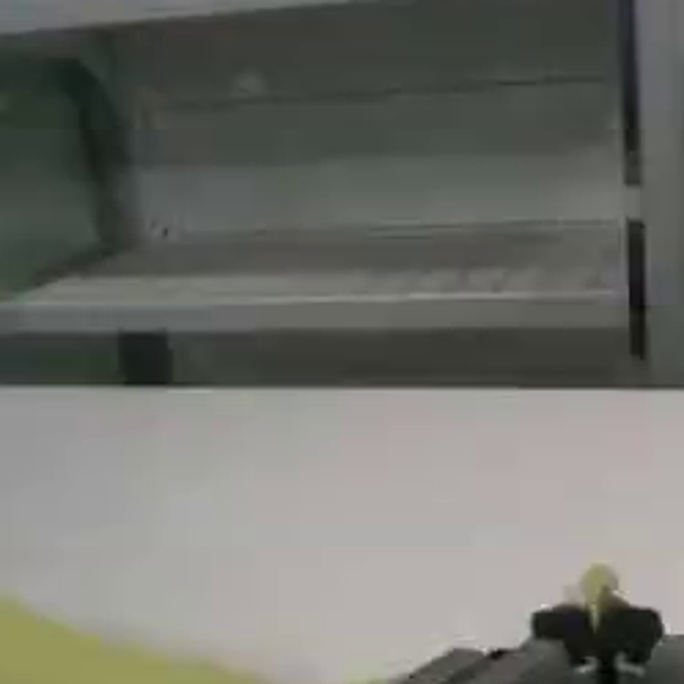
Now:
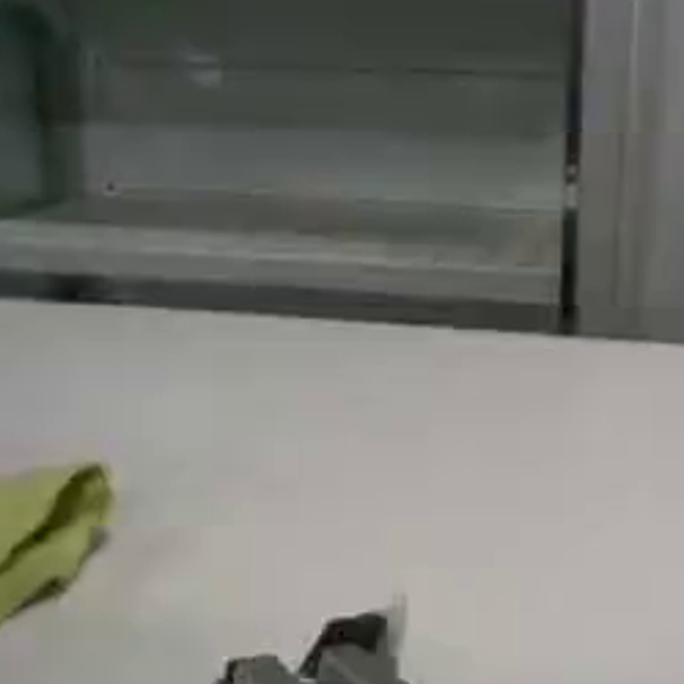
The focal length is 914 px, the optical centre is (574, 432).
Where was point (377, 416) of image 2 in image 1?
[439, 507]
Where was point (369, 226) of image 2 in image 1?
[425, 254]
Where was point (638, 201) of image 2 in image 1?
out of view
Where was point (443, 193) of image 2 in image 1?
[499, 211]
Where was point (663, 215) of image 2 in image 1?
out of view
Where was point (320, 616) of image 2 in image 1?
out of view
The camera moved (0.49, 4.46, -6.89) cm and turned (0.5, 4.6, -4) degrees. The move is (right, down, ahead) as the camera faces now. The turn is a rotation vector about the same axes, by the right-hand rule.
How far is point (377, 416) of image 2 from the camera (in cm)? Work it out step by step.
Match in image 1: (439, 507)
Lens distortion: small
Without the rotation = (439, 507) rotated by (-0.5, -4.6, 4) degrees = (358, 504)
Shift in y = 504 - 416 = 88 px
Pixels from centre = 504 - 432 = 72 px
Depth = (focal length * move down - pixels from centre * move ahead) / shift = (914 * 4.46 - 72 * (-6.89)) / 88 = (4076.44 - (-496.08)) / 88 = 4572.52 / 88 = 52.0 cm
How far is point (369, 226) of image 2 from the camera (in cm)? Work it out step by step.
Match in image 1: (425, 254)
Lens distortion: small
Without the rotation = (425, 254) rotated by (-0.5, -4.6, 4) degrees = (362, 247)
Shift in y = 247 - 226 = 21 px
Pixels from centre = 247 - 432 = -185 px
Depth = (focal length * move down - pixels from centre * move ahead) / shift = (914 * 4.46 - (-185) * (-6.89)) / 21 = (4076.44 - 1274.65) / 21 = 2801.79 / 21 = 133.4 cm
